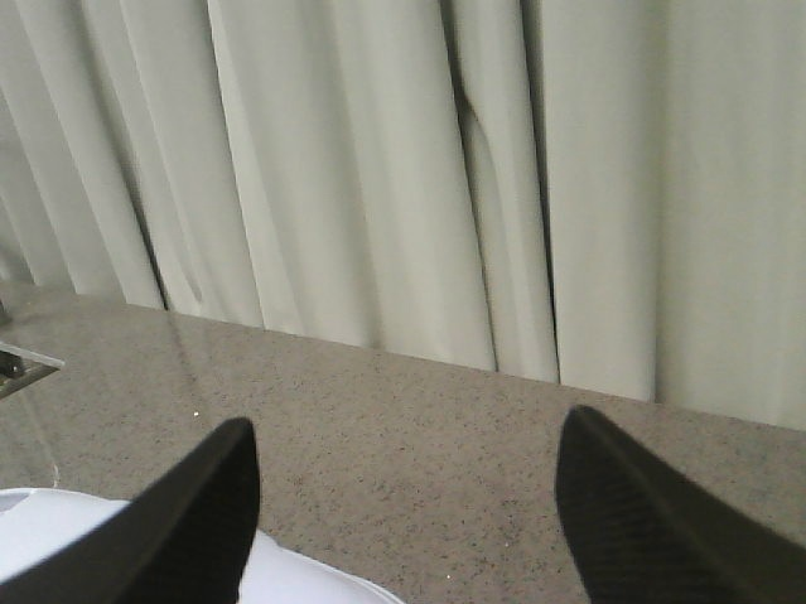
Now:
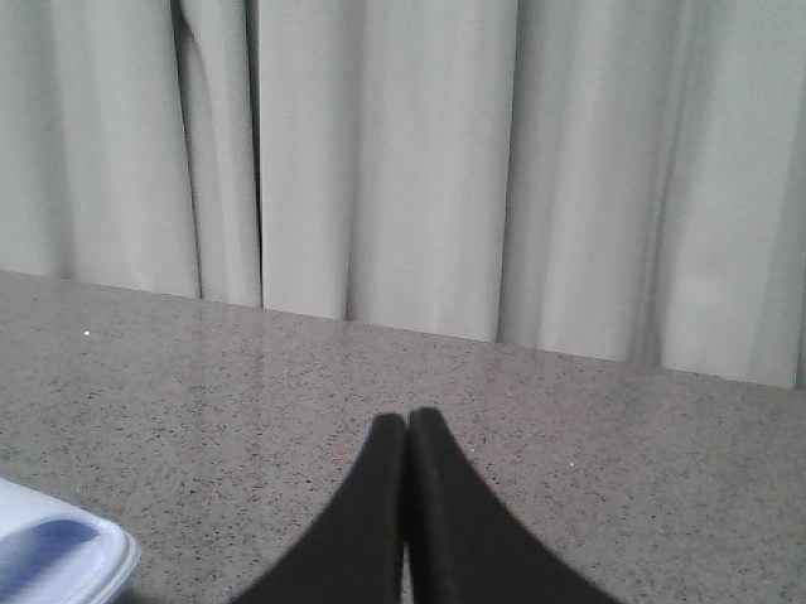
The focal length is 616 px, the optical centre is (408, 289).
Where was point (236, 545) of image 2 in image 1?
out of view
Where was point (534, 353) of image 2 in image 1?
out of view
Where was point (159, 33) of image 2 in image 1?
[445, 122]
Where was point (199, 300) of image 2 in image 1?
[496, 374]
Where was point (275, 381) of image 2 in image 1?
hidden
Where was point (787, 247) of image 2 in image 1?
out of view
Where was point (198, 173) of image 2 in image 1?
[488, 251]
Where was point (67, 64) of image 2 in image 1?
[364, 157]
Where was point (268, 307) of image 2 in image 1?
[566, 383]
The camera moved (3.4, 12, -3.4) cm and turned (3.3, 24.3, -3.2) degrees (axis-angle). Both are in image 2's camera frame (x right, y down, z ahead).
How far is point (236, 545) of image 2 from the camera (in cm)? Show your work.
Match in image 1: out of view, so can't triangulate
Depth ≈ 35.5 cm
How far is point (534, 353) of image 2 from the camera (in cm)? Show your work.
Match in image 1: out of view, so can't triangulate
Depth ≈ 62.9 cm
